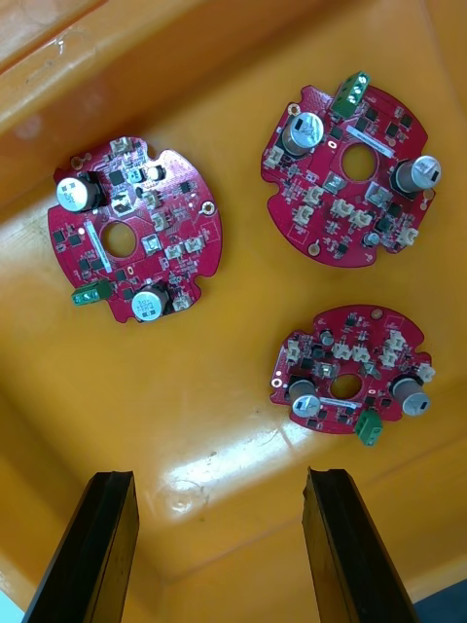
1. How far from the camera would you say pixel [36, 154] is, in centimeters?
It's 16.2 cm away.
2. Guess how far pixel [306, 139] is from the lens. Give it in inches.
It's 6.8 in away.
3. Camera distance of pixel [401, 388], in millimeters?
219 mm, roughly.
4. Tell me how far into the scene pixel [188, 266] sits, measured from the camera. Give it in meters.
It's roughly 0.197 m from the lens.
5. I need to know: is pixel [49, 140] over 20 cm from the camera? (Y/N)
N
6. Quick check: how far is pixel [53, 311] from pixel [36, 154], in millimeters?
The distance is about 88 mm.
